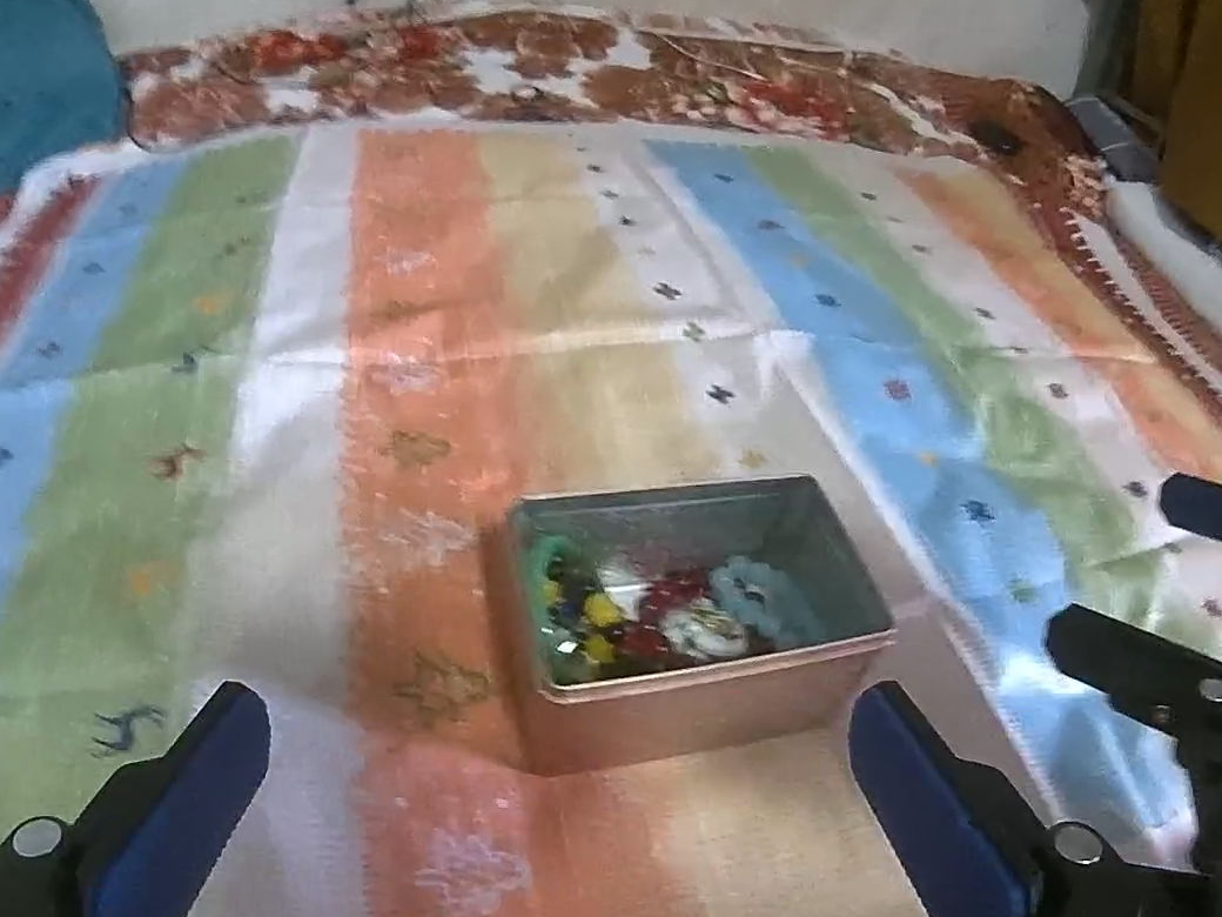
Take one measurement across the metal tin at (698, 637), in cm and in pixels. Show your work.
True size ≈ 11.1 cm
Edge pixels: (672, 486), (718, 748)
Apparent size = √((718 - 672)² + (748 - 486)²) = 266 px
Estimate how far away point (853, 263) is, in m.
0.597
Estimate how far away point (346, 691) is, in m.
0.283
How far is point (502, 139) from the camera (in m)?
0.703
